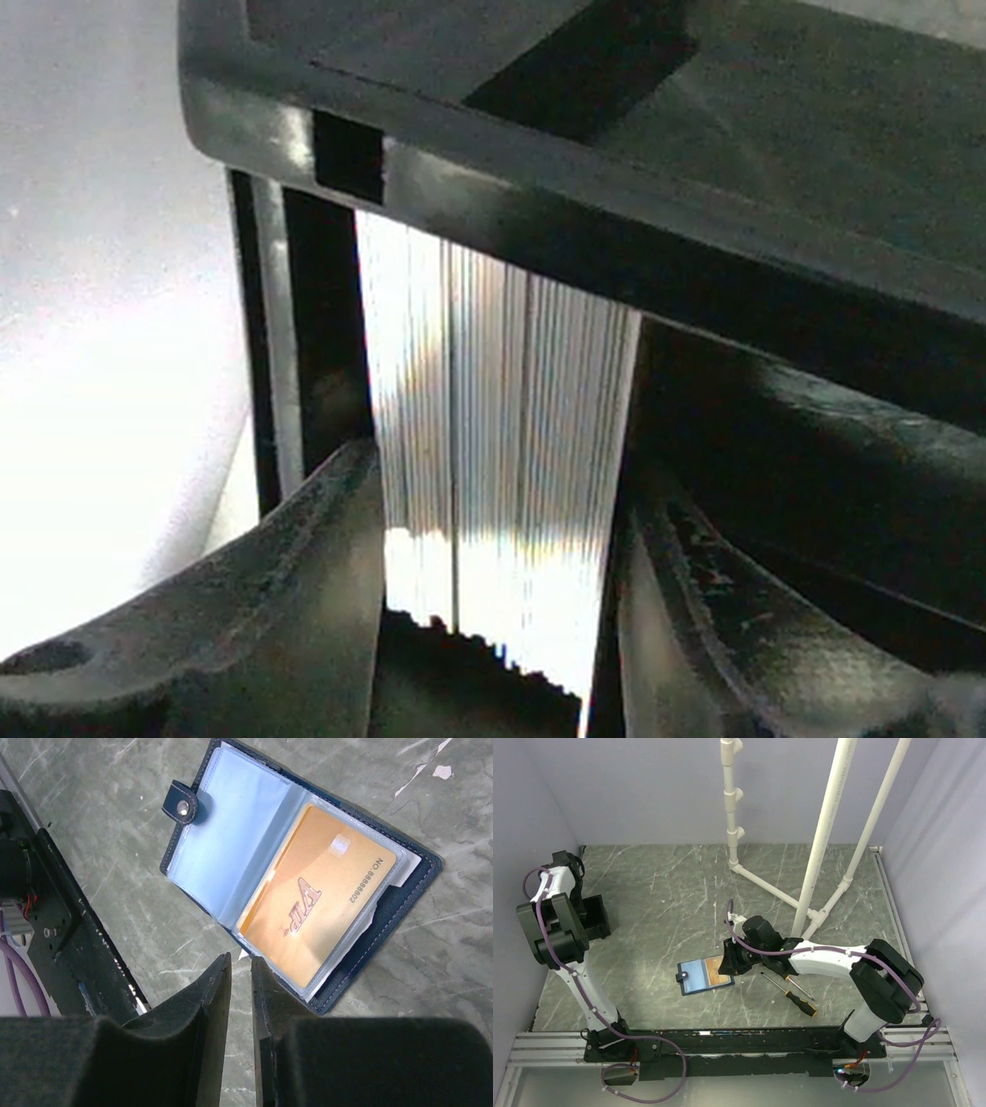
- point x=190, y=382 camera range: 9.9 inches
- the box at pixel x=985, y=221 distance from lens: 3.7 inches
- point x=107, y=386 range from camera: 8.5 inches
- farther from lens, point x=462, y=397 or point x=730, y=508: point x=730, y=508
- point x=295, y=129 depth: 3.6 inches
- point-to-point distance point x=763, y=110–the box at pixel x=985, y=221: 1.1 inches
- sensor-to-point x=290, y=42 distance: 3.9 inches
